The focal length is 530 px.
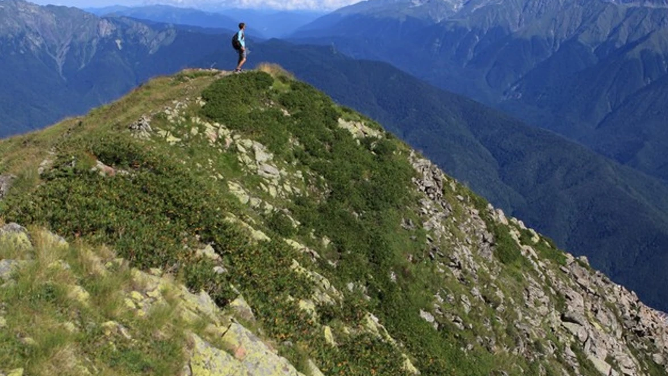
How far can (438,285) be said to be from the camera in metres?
25.9

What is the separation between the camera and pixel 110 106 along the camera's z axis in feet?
95.7

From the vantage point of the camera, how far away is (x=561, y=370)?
2748 cm

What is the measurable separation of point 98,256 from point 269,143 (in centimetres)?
1625

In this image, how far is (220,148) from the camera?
25164 mm

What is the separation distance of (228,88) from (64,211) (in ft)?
57.6

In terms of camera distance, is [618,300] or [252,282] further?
[618,300]

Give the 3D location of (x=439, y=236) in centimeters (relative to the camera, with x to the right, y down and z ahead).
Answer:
(592, 276, 2916)

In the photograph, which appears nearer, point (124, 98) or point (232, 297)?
point (232, 297)

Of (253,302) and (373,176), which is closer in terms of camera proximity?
(253,302)

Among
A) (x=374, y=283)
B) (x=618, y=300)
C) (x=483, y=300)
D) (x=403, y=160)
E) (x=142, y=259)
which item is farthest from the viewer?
(x=618, y=300)

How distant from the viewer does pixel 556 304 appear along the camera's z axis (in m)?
33.1

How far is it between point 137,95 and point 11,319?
22610mm

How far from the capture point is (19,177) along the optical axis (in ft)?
56.5

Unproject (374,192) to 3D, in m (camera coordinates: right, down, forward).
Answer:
(2.22, 0.27, 28.49)

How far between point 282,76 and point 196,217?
65.0 feet

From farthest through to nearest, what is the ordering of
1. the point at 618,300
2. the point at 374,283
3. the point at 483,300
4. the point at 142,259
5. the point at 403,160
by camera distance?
the point at 618,300 → the point at 403,160 → the point at 483,300 → the point at 374,283 → the point at 142,259

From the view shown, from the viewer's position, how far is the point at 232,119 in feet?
88.9

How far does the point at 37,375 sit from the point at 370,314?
44.3 ft

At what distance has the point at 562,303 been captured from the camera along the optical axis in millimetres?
33690

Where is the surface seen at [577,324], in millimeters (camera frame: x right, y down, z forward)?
(15525, 8683, 32467)

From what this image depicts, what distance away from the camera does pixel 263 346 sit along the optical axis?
11070 mm

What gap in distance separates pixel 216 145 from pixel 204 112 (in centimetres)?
254
